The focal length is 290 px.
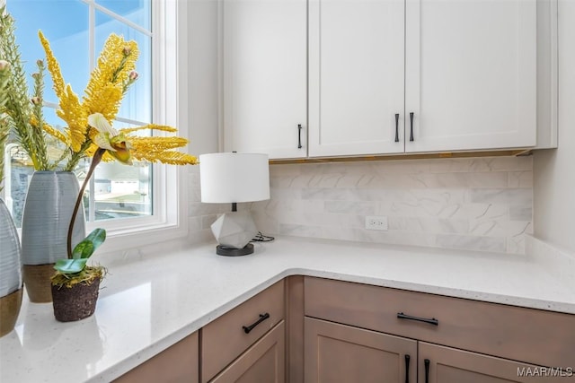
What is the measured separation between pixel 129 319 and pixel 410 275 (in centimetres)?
92

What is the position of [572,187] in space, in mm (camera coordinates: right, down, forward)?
(997, -13, 1021)

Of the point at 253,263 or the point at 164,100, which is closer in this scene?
the point at 253,263

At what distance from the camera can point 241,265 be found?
1231 mm

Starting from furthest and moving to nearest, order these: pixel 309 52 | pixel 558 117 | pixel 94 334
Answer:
pixel 309 52, pixel 558 117, pixel 94 334

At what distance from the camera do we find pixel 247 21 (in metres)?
1.71

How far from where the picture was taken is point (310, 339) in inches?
46.5

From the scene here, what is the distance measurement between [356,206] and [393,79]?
0.73 metres

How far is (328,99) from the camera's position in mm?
1481

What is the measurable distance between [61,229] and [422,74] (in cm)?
145

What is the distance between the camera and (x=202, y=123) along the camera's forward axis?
1.71m

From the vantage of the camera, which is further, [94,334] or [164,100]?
[164,100]

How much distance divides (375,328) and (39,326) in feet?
3.30

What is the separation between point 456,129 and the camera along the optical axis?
124 cm

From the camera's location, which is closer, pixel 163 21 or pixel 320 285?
pixel 320 285

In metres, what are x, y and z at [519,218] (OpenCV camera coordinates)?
(1.12, 0.13, 1.41)

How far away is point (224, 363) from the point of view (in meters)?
0.85

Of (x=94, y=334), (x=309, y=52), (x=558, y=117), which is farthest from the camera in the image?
(x=309, y=52)

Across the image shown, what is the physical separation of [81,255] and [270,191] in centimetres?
134

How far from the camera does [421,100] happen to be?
1291mm

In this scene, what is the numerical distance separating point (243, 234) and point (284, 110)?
702mm

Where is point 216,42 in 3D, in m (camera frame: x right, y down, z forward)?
(-0.44, -0.92, 1.81)

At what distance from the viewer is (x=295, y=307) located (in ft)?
3.96
